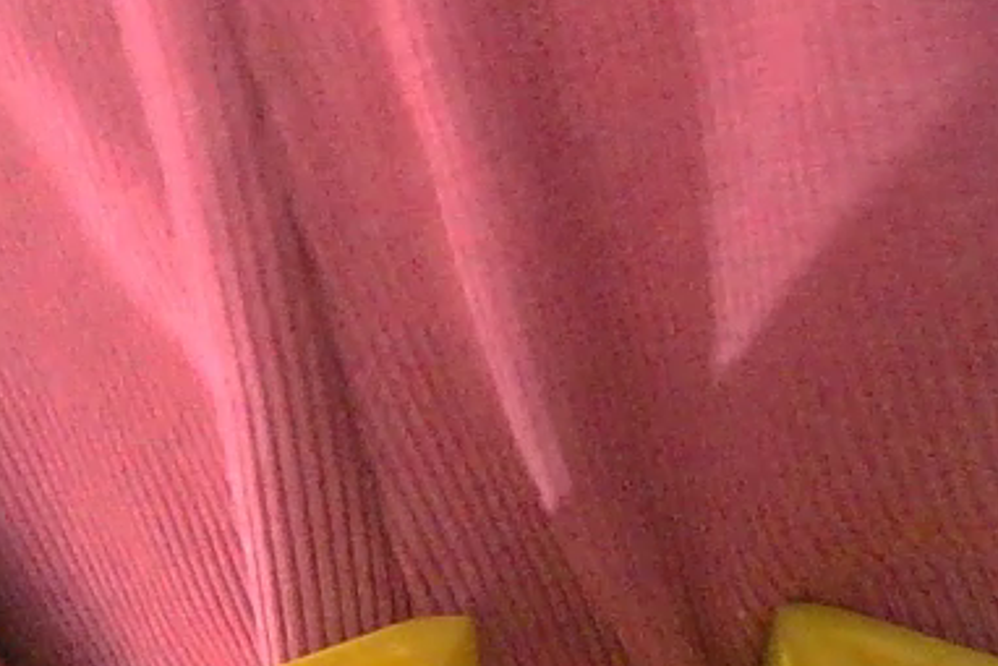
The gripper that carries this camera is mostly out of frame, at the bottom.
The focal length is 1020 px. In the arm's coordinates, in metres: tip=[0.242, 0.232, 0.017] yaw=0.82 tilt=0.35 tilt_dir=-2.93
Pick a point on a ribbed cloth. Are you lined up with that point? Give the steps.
Ribbed cloth: at (421, 129)
Going straight down, the gripper lands at: (626, 658)
Offset right in the picture ≈ -0.017 m
Offset up in the picture ≈ 0.048 m
Picture right, in the arm's axes = (cos(yaw), sin(yaw)) = (cos(0.82), sin(0.82)) = (0.682, 0.731)
Picture up, in the arm's axes = (-sin(yaw), cos(yaw)) = (-0.731, 0.682)
Move = offset right × picture right + offset up × picture up = -0.017 × (0.682, 0.731) + 0.048 × (-0.731, 0.682) = (-0.047, 0.020) m
Target = tip + move = (0.242, 0.232) + (-0.047, 0.020) = (0.195, 0.252) m
Length of the move = √((-0.047)² + 0.020²) = 0.051 m
Lined up (within 0.02 m)? 0.051 ≥ 0.02, so no
